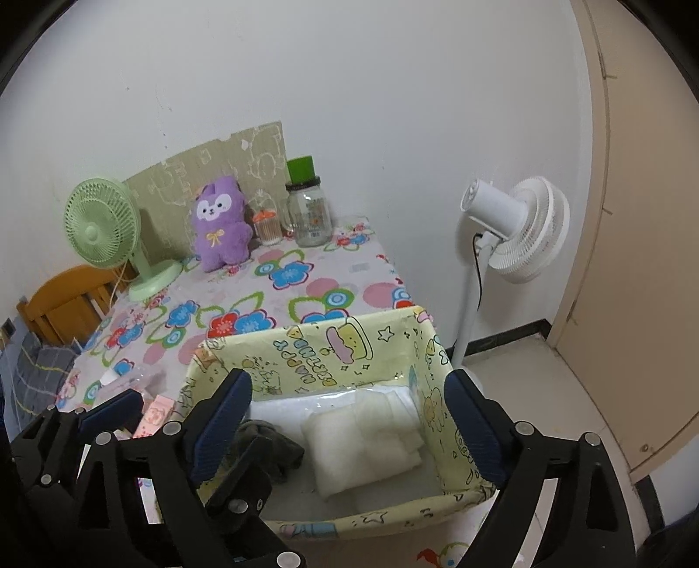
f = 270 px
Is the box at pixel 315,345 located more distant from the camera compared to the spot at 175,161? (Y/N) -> N
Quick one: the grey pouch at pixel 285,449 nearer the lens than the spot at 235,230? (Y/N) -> Y
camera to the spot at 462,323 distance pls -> 95.9 cm
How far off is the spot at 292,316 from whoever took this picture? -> 38.9 cm
